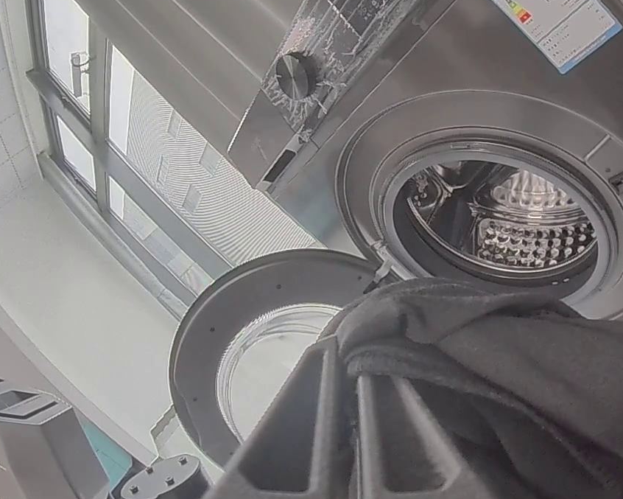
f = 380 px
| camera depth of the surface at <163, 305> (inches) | 155.3 |
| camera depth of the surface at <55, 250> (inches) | 141.7 |
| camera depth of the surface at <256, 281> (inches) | 24.0 |
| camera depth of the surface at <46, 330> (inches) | 131.7 |
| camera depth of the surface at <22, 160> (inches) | 128.2 |
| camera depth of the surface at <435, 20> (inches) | 11.3 |
